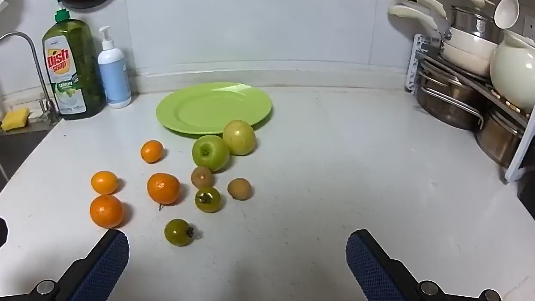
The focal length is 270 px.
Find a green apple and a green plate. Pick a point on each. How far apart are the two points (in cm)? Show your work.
Green apple: at (211, 152), depth ≈ 34.5 cm
Green plate: at (201, 109), depth ≈ 52.2 cm
Offset in the image plane ≈ 9.3 cm
Depth offset = 52.2 - 34.5 = 17.7 cm
Straight-line distance = √(offset in the image plane² + depth offset²) = √(9.3² + 17.7²) = 20.0 cm
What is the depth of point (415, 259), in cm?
23.0
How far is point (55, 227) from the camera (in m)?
0.278
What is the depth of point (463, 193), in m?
0.300
